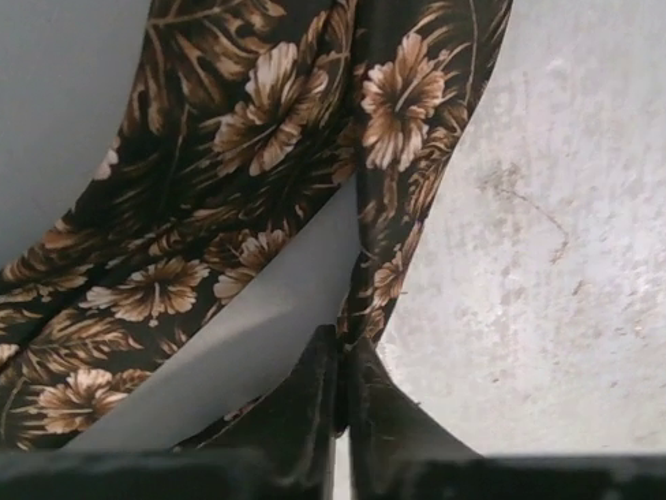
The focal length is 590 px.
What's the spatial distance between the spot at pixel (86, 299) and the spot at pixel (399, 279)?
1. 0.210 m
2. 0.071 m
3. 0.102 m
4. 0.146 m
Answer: 2
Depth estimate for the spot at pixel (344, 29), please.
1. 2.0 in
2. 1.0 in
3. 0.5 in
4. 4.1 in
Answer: 4
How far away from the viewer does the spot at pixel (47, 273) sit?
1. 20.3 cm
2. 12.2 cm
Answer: 2
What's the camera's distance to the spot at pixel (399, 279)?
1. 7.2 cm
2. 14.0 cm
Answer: 2
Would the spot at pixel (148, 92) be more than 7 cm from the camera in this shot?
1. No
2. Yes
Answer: 2
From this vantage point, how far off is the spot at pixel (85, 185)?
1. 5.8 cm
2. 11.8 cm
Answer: 2
